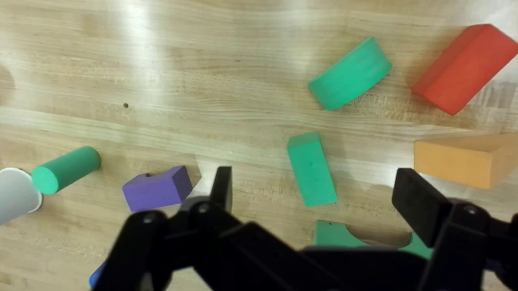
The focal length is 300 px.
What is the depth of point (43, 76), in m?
0.393
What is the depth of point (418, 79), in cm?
31.1
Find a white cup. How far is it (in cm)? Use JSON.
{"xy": [20, 195], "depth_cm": 43.5}
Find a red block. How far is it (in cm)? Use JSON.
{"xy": [482, 49], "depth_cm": 25.8}
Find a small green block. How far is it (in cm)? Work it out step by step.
Location: (304, 146)
Opposite edges: (301, 135), (321, 204)
Size in pixels = √((321 - 301)² + (204 - 135)²) = 72 px
Actual size ≈ 8.1 cm
Depth = focal length · actual size / size in pixels = 300 · 8.1 / 72 = 33.8 cm
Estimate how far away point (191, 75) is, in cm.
35.3
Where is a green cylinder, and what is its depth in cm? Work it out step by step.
Location: (60, 172)
Opposite edges: (60, 157), (73, 182)
Size in pixels = √((73 - 60)² + (182 - 157)²) = 28 px
Actual size ≈ 3.6 cm
Depth = focal length · actual size / size in pixels = 300 · 3.6 / 28 = 38.6 cm
